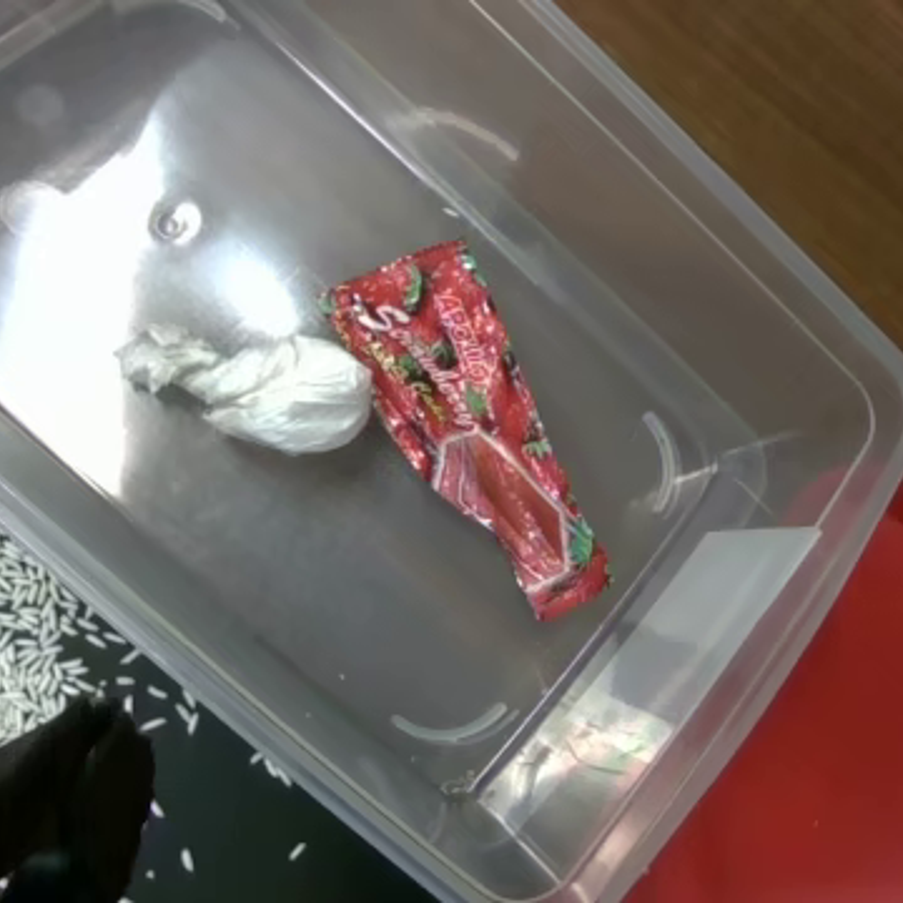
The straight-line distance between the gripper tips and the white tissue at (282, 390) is 0.176 m.
